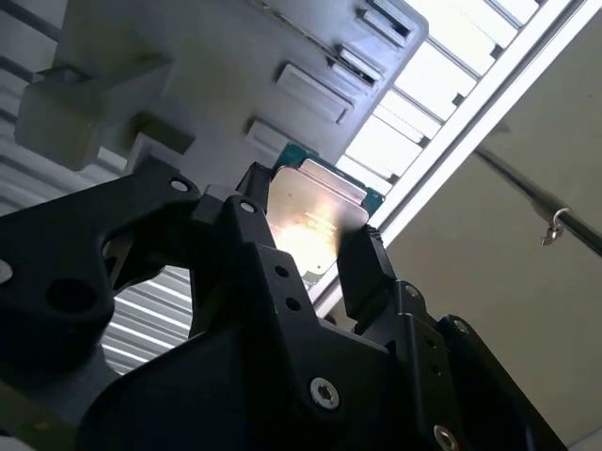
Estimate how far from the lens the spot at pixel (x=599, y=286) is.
4.6 ft, roughly.

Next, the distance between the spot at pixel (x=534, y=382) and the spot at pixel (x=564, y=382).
Just about 0.5 ft.

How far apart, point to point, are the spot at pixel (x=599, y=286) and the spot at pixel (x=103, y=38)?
Somewhere around 5.8 ft.

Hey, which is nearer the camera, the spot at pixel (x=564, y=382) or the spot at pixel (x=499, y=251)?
That would be the spot at pixel (x=499, y=251).

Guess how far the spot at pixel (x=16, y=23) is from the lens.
About 0.8 ft.

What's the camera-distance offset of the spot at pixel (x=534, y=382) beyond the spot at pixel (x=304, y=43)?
The spot at pixel (x=534, y=382) is farther by 4.9 ft.

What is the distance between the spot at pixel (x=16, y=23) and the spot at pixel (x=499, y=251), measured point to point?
4.7 ft

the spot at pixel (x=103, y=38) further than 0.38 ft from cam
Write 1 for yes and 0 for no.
1

